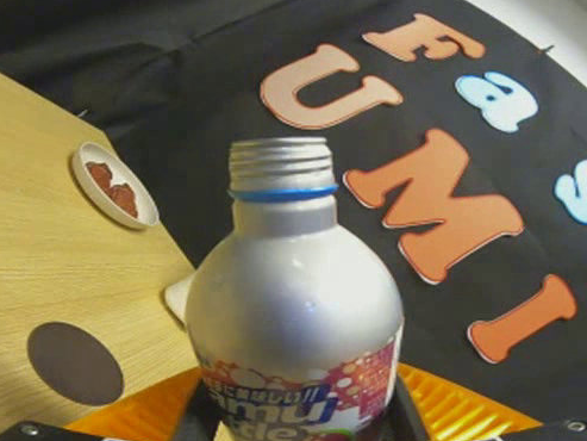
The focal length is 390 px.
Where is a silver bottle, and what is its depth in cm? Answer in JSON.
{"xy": [295, 309], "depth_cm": 9.4}
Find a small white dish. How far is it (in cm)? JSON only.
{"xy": [142, 223], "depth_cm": 57.8}
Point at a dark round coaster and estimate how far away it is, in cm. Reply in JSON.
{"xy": [73, 362], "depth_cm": 28.5}
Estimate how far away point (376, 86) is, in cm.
85.3
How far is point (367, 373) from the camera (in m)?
0.101
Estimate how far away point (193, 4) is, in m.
0.816
